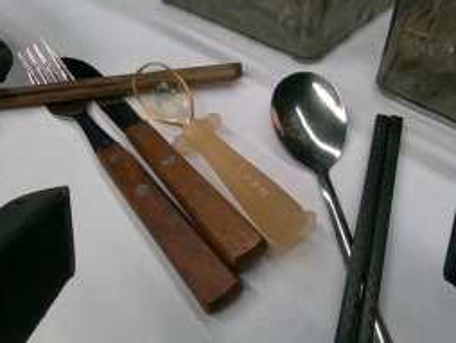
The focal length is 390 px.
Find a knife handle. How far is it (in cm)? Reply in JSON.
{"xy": [212, 282], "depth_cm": 13.7}
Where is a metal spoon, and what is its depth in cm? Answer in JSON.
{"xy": [309, 121], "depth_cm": 18.5}
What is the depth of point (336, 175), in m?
0.175
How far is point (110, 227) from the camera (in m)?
0.170
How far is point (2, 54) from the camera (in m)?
0.230
